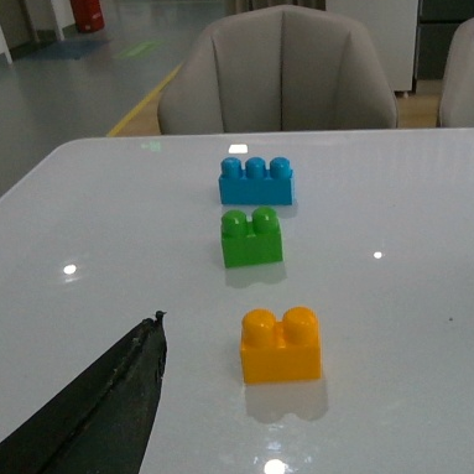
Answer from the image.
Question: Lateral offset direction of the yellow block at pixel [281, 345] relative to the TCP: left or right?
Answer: Left.

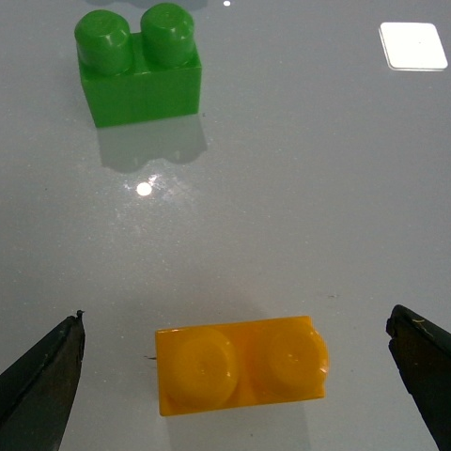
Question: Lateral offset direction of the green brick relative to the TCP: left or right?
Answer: Left.

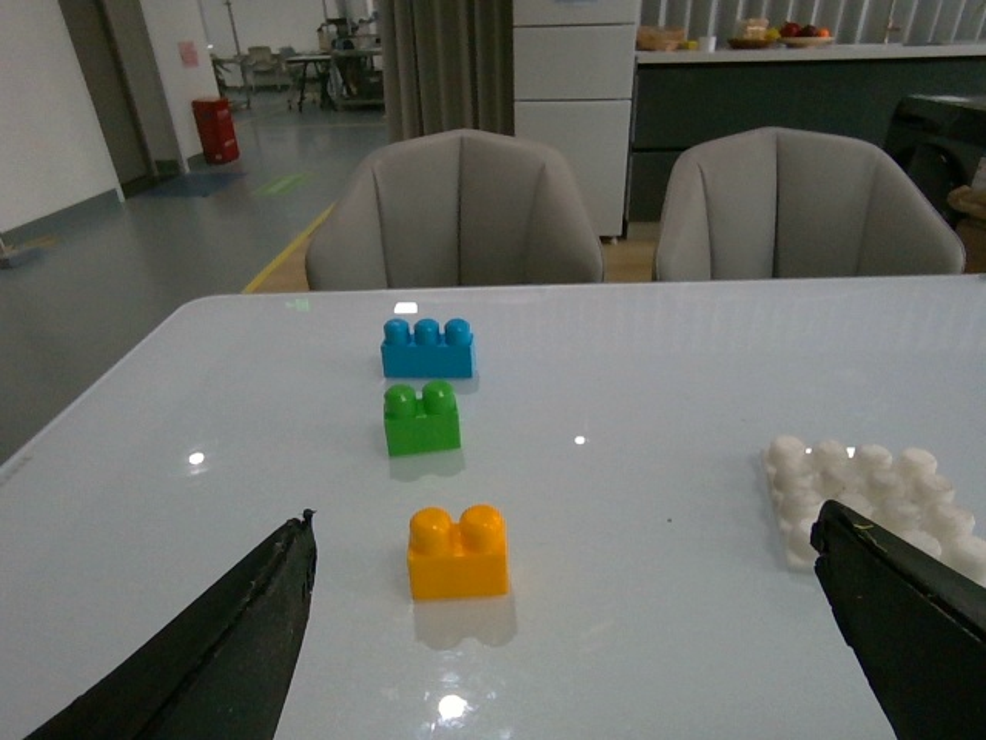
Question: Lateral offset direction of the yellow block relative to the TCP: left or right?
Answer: Left.

